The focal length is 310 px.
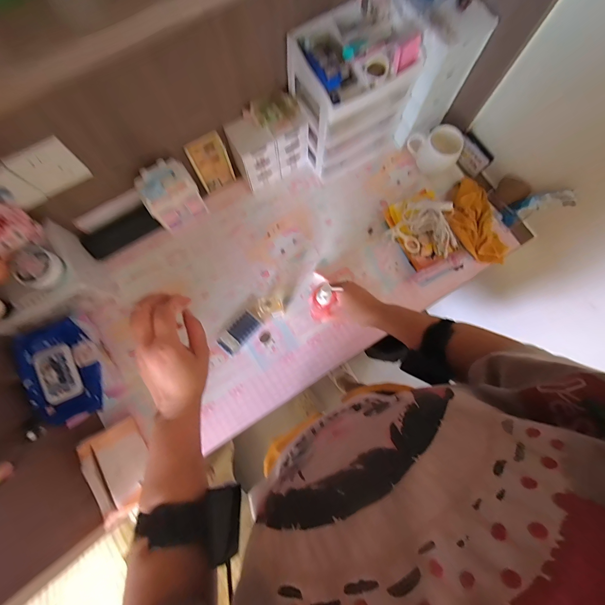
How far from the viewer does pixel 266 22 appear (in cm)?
51.6

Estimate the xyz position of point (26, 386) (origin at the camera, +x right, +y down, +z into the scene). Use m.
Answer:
(-0.494, 0.150, 0.546)

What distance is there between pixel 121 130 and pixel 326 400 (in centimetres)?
119.1

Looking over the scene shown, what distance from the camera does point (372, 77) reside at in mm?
557

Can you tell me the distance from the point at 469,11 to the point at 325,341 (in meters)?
0.670

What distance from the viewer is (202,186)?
0.711 meters

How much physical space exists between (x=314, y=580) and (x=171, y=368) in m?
0.234

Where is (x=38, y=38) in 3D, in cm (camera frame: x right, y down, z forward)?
(-20.4, -20.4, 23.7)

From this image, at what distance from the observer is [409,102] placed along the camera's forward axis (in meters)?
0.676

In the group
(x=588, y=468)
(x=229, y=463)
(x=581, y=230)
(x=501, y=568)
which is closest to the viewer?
(x=501, y=568)

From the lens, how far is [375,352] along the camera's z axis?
1181 millimetres

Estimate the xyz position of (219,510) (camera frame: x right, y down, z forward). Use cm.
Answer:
(-8.5, 21.5, 31.5)

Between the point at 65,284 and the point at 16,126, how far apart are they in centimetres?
25.6

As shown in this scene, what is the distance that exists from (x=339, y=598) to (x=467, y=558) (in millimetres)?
75

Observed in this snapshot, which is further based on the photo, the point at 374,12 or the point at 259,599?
the point at 374,12

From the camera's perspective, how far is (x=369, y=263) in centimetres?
70.5

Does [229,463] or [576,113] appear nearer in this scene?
[576,113]

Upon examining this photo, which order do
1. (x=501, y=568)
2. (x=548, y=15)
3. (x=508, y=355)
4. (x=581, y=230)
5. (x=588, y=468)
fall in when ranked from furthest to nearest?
(x=581, y=230)
(x=548, y=15)
(x=508, y=355)
(x=588, y=468)
(x=501, y=568)

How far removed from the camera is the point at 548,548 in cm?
16.0

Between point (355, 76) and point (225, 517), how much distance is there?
2.313 feet

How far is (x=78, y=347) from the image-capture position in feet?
1.888

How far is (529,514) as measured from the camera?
17.7cm

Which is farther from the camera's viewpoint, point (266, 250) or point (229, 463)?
point (229, 463)
